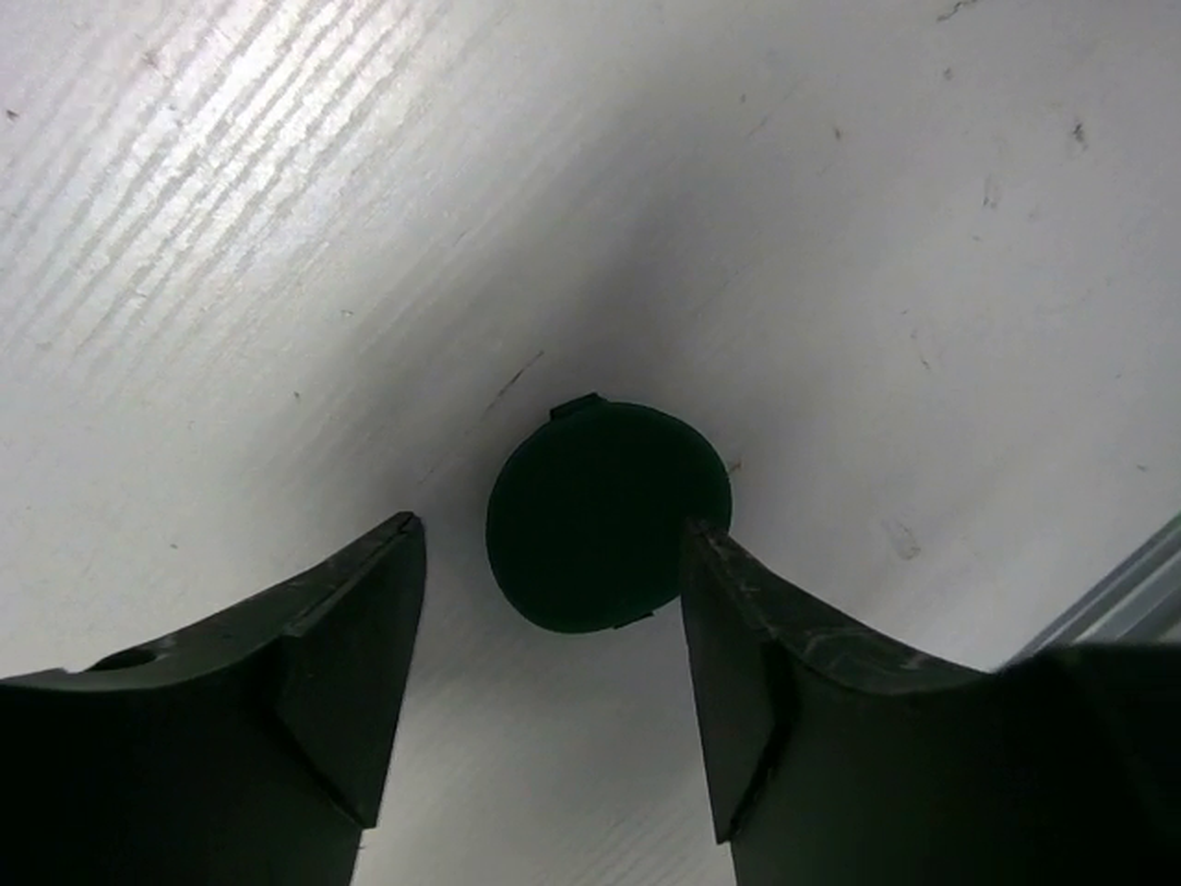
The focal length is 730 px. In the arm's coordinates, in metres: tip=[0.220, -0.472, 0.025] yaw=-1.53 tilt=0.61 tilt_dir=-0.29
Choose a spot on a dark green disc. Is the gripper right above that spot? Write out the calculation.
Dark green disc: pixel (608, 517)
Going straight down, the gripper lands at: (549, 527)
Error right in the picture ~ 0.013 m
Error up in the picture ~ 0.001 m
Picture right, in the arm's axes = (cos(yaw), sin(yaw)) = (cos(-1.53), sin(-1.53)) = (0.041, -0.999)
Picture up, in the arm's axes = (-sin(yaw), cos(yaw)) = (0.999, 0.041)
Move = error right * picture right + error up * picture up = 0.013 * (0.041, -0.999) + 0.001 * (0.999, 0.041) = (0.002, -0.013) m
Target = tip + move = (0.220, -0.472) + (0.002, -0.013) = (0.222, -0.485) m
Length of the move = sqrt(0.002**2 + (-0.013)**2) = 0.013 m
Lined up (within 0.02 m)? 0.013 < 0.02, so yes
